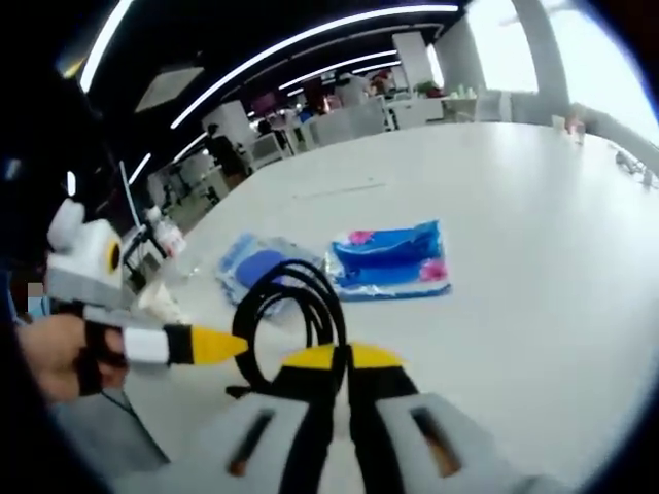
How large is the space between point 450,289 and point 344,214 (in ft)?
0.78

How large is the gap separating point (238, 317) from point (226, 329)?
11.7cm

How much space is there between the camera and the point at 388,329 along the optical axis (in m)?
0.19

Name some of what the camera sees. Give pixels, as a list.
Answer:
- white table (534, 268)

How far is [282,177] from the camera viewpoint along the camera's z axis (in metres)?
0.77

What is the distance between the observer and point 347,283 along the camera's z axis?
0.799 ft

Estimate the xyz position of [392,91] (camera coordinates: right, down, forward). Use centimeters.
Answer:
(130.8, -389.1, 410.2)

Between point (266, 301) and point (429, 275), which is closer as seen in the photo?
point (266, 301)

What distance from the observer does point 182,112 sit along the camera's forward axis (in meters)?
3.19

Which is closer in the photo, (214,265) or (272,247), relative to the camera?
(272,247)

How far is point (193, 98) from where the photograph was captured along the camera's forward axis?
298.9 centimetres

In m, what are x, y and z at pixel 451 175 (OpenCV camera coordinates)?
(0.229, -0.152, 0.379)

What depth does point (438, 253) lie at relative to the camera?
0.734ft

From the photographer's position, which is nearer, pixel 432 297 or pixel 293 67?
pixel 432 297

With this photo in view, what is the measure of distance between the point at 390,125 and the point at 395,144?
232.8cm

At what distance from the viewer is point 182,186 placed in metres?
4.28

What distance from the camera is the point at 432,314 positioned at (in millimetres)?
184

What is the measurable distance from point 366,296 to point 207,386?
0.22 m
